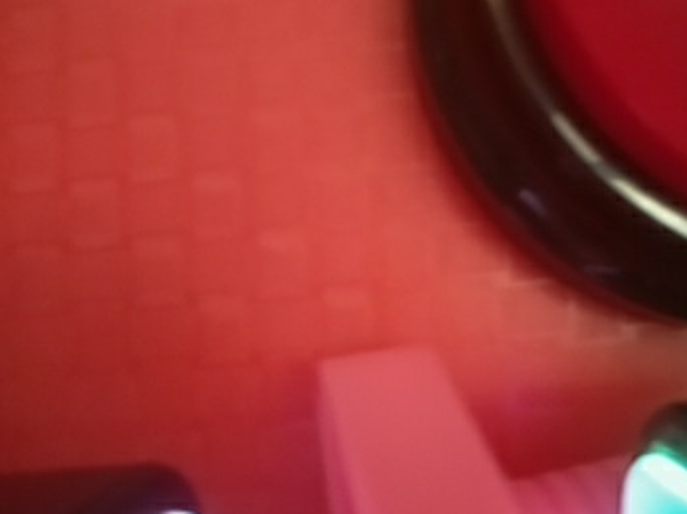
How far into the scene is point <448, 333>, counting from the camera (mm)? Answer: approx. 84 mm
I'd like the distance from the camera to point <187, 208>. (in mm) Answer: approx. 88 mm
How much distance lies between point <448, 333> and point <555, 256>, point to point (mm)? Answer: approx. 17 mm
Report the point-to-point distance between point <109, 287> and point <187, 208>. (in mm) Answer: approx. 14 mm
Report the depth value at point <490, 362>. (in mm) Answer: approx. 83 mm
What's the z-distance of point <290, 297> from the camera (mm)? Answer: approx. 86 mm
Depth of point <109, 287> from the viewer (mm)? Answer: approx. 88 mm
